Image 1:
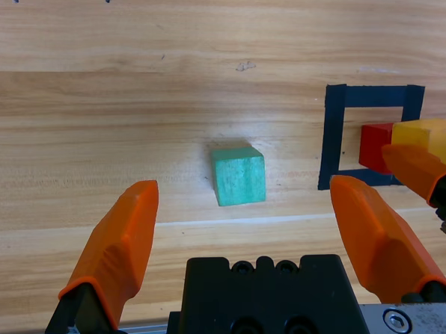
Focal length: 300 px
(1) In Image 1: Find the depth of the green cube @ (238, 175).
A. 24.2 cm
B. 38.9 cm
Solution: A. 24.2 cm
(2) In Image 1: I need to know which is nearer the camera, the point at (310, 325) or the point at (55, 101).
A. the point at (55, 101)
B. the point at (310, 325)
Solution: B. the point at (310, 325)
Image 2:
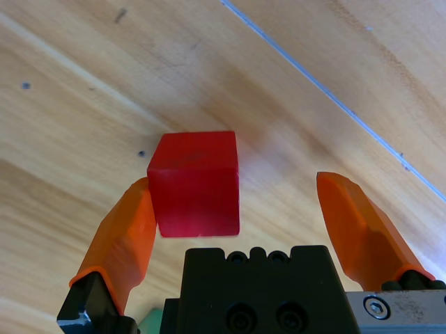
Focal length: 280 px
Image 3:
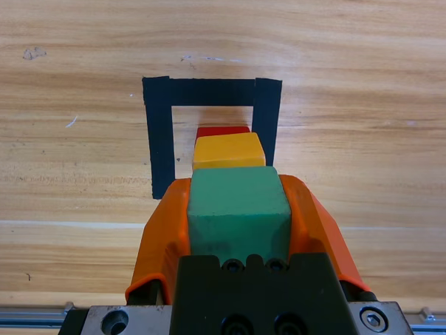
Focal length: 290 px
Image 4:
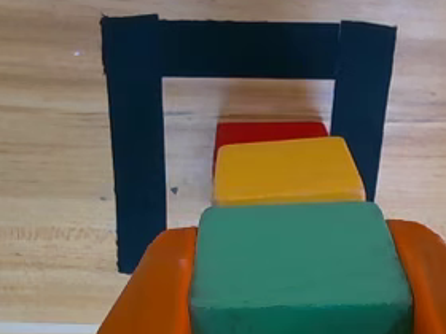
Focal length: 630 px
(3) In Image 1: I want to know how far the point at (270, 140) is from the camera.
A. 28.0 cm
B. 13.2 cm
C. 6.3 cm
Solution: A. 28.0 cm
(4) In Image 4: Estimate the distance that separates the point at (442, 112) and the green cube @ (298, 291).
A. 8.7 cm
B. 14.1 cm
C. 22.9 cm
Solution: B. 14.1 cm
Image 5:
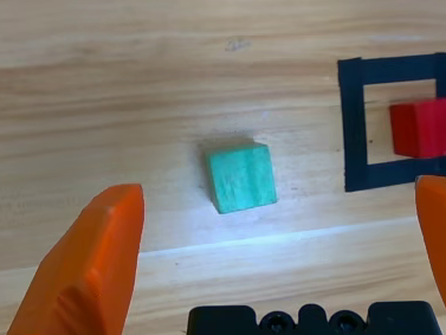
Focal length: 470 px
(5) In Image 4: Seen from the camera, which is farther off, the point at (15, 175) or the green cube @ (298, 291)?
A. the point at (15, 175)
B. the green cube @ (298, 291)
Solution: A. the point at (15, 175)
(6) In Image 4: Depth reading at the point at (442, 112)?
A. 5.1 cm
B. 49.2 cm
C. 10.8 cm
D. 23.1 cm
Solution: D. 23.1 cm
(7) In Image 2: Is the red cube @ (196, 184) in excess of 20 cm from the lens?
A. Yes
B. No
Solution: B. No
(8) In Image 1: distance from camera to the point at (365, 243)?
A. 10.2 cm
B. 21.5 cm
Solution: A. 10.2 cm
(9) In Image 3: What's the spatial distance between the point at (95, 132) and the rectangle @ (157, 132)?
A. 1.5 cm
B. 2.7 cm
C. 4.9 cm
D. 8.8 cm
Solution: C. 4.9 cm
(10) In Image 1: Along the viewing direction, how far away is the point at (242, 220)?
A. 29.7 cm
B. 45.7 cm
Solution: A. 29.7 cm
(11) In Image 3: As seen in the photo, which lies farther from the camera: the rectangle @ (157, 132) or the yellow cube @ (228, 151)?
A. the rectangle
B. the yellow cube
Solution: A. the rectangle
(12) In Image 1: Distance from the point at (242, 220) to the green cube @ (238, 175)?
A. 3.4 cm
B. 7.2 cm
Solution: B. 7.2 cm
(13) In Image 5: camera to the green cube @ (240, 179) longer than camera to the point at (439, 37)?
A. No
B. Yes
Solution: A. No
